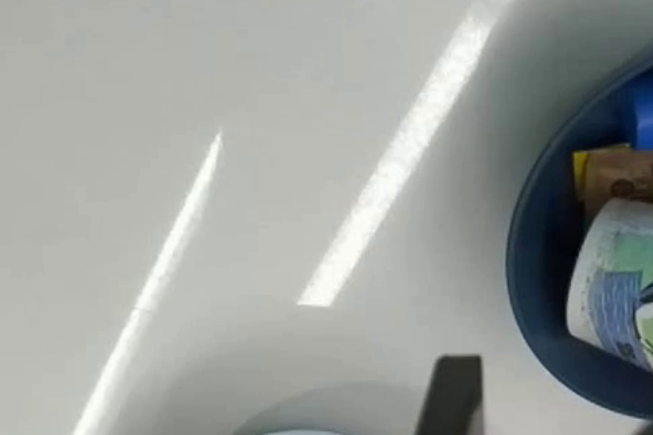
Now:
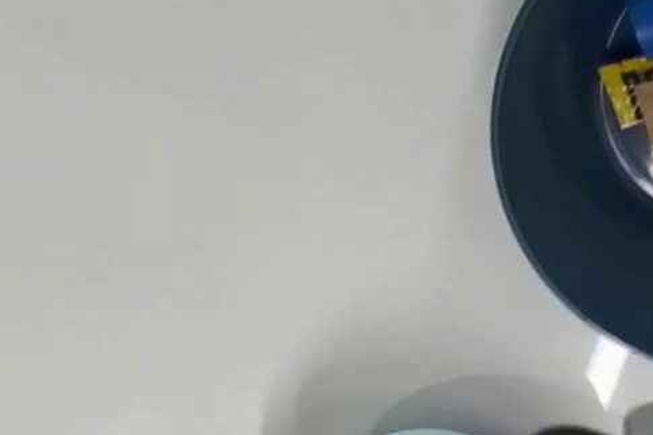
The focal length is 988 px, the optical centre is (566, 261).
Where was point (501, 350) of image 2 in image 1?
[396, 365]
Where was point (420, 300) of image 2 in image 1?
[329, 314]
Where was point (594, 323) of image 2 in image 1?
[553, 375]
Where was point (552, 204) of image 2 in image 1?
[530, 264]
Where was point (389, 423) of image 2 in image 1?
[264, 423]
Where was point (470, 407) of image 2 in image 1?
[357, 410]
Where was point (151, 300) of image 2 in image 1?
[15, 284]
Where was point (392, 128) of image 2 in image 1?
[352, 154]
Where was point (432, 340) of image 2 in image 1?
[330, 350]
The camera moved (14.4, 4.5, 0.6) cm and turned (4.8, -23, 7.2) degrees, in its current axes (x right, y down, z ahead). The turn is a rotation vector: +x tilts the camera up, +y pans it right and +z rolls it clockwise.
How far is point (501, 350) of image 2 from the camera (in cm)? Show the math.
In image 1: (396, 365)
Lens distortion: small
Without the rotation = (396, 365) rotated by (-4.8, 23, -7.2) degrees = (818, 448)
Shift in x = 818 - 501 = 317 px
Pixels from centre = 818 - 566 = 252 px
Depth = (focal length * move right - pixels from centre * move ahead) / shift = (988 * 14.4 - 252 * 0.6) / 317 = (14227.2 - 151.2) / 317 = 14076 / 317 = 44.4 cm
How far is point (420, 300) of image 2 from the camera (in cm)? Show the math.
In image 1: (329, 314)
Lens distortion: small
Without the rotation = (329, 314) rotated by (-4.8, 23, -7.2) degrees = (744, 401)
Shift in x = 744 - 420 = 324 px
Pixels from centre = 744 - 566 = 178 px
Depth = (focal length * move right - pixels from centre * move ahead) / shift = (988 * 14.4 - 178 * 0.6) / 324 = (14227.2 - 106.8) / 324 = 14120.4 / 324 = 43.6 cm
